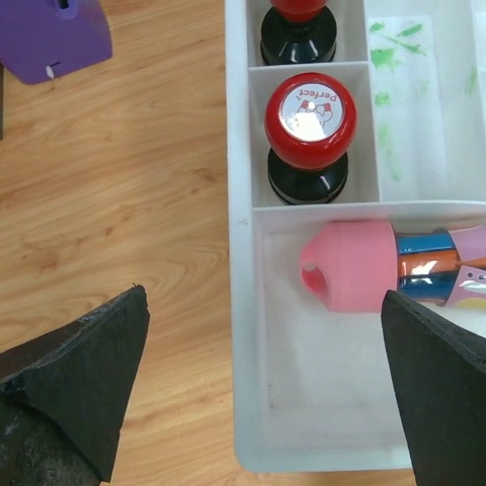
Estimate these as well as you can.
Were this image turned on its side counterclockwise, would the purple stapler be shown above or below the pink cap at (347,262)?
Below.
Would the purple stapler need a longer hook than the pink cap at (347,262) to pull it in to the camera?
Yes.
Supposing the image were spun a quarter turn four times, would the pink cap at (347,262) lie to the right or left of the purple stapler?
Right.
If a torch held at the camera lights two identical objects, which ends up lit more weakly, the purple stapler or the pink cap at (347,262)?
The purple stapler.
